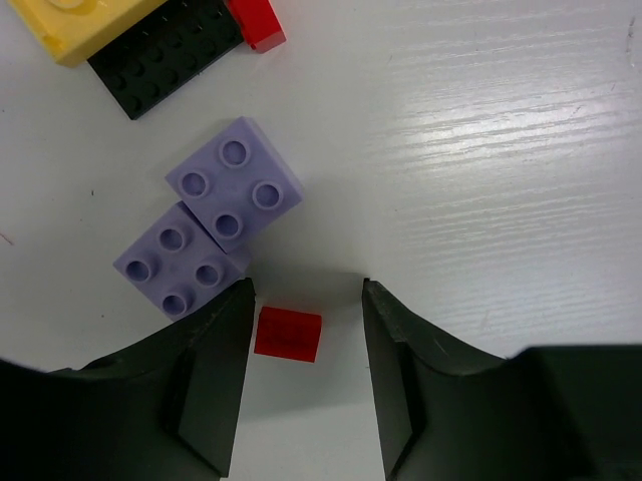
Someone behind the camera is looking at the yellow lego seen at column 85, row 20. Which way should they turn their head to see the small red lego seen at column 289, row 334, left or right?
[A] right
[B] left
[A]
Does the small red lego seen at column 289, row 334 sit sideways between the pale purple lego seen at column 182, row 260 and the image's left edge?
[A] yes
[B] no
[B]
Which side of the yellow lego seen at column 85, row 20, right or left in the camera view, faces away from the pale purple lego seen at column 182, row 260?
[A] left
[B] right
[A]
